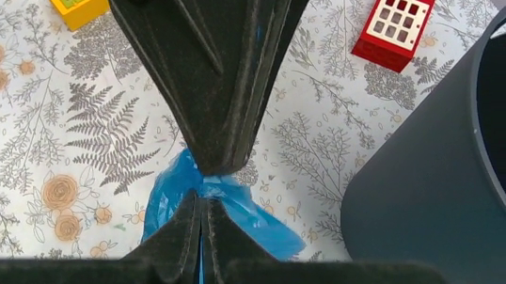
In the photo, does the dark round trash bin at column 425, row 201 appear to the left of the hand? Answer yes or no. no
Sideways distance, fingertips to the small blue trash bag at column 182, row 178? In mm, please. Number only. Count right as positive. -8
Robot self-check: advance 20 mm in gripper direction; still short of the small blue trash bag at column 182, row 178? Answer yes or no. no
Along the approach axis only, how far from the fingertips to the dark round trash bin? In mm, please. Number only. 30
